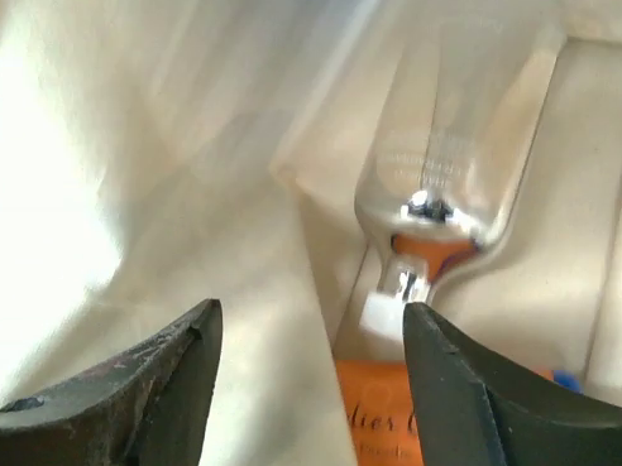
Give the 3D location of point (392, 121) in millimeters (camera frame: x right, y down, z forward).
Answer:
(47, -64, 287)

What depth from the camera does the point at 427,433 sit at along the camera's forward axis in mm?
114

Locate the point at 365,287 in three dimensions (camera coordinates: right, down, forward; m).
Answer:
(0.030, 0.030, 0.271)

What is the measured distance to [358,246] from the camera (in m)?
0.28

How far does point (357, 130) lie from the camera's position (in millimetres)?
295

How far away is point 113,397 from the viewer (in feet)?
0.26

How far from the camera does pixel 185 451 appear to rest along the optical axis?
10.6 centimetres

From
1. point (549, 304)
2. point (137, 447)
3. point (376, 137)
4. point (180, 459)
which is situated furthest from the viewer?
point (376, 137)

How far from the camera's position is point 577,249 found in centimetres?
24.1

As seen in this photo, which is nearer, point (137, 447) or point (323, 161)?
point (137, 447)

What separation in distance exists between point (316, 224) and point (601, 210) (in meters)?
0.15

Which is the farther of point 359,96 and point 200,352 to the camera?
point 359,96

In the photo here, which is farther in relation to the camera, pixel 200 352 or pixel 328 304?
pixel 328 304

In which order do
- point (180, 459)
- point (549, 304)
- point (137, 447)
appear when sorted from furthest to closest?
1. point (549, 304)
2. point (180, 459)
3. point (137, 447)

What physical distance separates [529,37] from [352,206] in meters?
0.14

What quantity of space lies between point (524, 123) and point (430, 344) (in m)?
0.19

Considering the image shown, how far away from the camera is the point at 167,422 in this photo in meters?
0.09

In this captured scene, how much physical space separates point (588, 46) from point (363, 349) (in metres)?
0.20

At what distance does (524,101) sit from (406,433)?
0.18m

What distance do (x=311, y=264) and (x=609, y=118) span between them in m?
0.18

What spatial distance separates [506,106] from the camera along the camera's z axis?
0.27m

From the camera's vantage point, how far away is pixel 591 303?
0.23 meters

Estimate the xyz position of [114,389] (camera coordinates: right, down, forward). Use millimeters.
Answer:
(-32, 26, 82)
